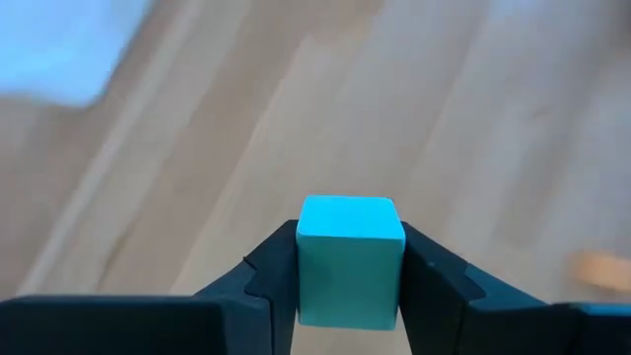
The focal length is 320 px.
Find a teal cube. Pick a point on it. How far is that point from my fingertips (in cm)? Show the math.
Where the fingertips would meet: pixel (348, 237), depth ≈ 11.0 cm
Teal cube: pixel (351, 258), depth ≈ 8.8 cm
Forward = object depth - fingertip depth = 8.8 - 11.0 = -2.2 cm
Right of the fingertips ≈ -0.1 cm
Down from the fingertips ≈ 0.2 cm
Total distance = √(forward² + right² + down²) = √((-2.2)² + (-0.1)² + 0.2²) = 2.2 cm
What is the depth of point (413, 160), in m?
0.306
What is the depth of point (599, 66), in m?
0.362
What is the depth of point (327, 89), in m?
0.291
